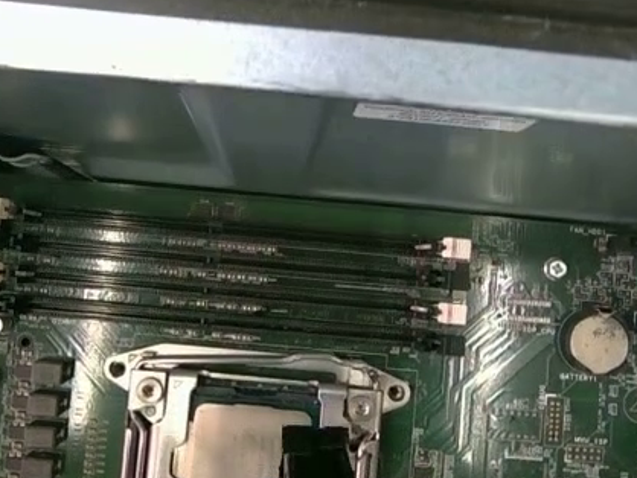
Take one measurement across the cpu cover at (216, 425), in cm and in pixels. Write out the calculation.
Physical span ≈ 8.4 cm
Endpoints: (125, 429), (382, 418)
Span in pixels = √((382 − 125)² + (429 − 418)²) = 257 px
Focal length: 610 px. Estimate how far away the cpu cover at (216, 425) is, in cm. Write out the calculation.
Distance = focal length × physical span ÷ span in pixels = 610 × 8.4 ÷ 257 = 19.9 cm
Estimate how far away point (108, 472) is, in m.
0.20
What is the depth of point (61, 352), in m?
0.20
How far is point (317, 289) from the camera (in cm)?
20.4
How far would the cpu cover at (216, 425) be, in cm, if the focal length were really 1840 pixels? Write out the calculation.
Distance = focal length × physical span ÷ span in pixels = 1840 × 8.4 ÷ 257 = 60.1 cm
